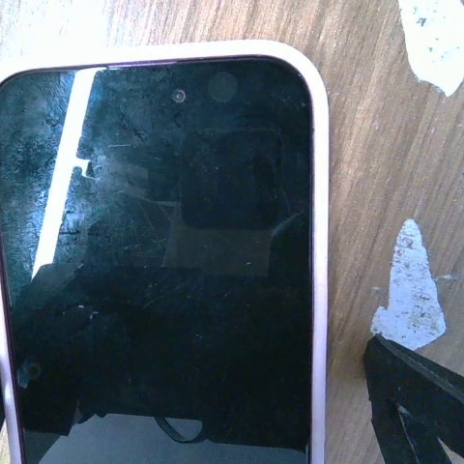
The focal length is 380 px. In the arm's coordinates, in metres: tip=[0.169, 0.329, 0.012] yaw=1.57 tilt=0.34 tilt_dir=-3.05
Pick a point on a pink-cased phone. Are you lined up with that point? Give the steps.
Pink-cased phone: at (188, 52)
Spot straight below the gripper: (186, 363)
Error right in the image ≈ 0.002 m
Error up in the image ≈ 0.075 m
Image right, in the arm's axes = (cos(yaw), sin(yaw)) = (cos(1.57), sin(1.57)) = (0.001, 1.000)
Image up, in the arm's axes = (-sin(yaw), cos(yaw)) = (-1.000, 0.001)
Move = error right × image right + error up × image up = 0.002 × (0.001, 1.000) + 0.075 × (-1.000, 0.001) = (-0.075, 0.002) m
Goal = tip + move = (0.169, 0.329) + (-0.075, 0.002) = (0.094, 0.331) m
Distance to move = √((-0.075)² + 0.002²) = 0.075 m
Lined up (within 0.02 m)? 0.075 ≥ 0.02, so no
